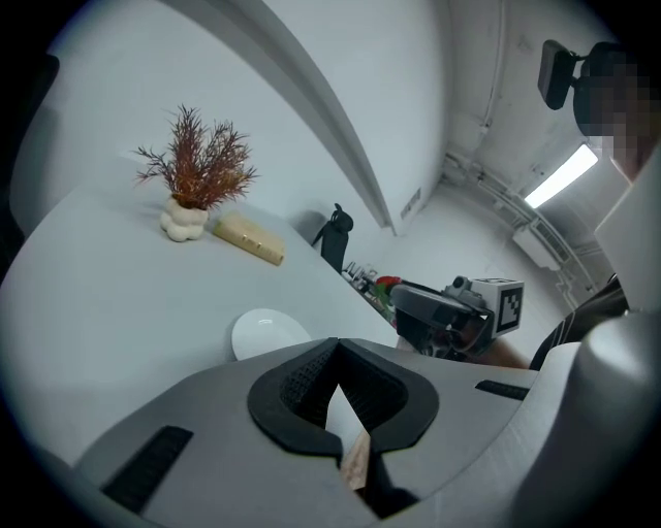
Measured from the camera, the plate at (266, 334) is 0.24 meters away.
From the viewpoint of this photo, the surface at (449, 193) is 2.50 meters away.
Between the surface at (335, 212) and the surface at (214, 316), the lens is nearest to the surface at (214, 316).
